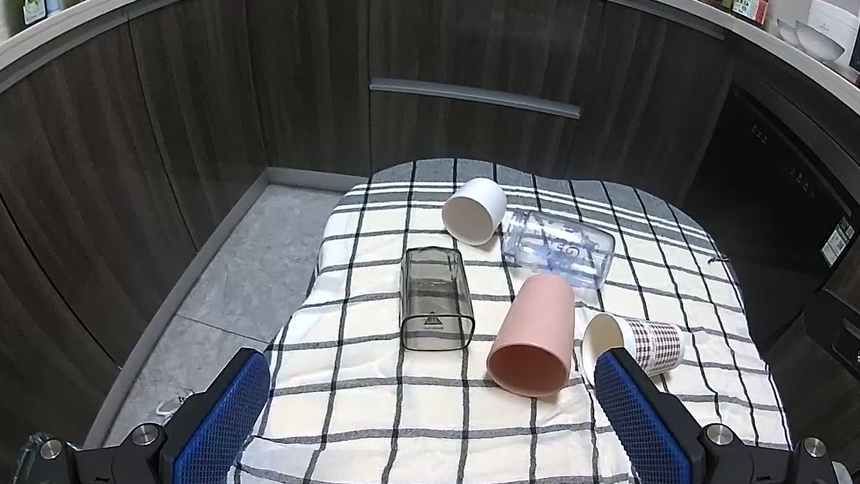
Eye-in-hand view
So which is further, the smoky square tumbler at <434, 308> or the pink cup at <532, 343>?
The smoky square tumbler is deeper.

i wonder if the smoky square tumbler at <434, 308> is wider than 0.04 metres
yes

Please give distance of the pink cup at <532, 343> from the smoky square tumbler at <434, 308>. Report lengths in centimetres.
I get 13.2 centimetres.

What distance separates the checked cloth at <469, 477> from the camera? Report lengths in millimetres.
That's 277 millimetres.

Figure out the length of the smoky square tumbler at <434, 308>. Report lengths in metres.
Around 0.107 metres long.

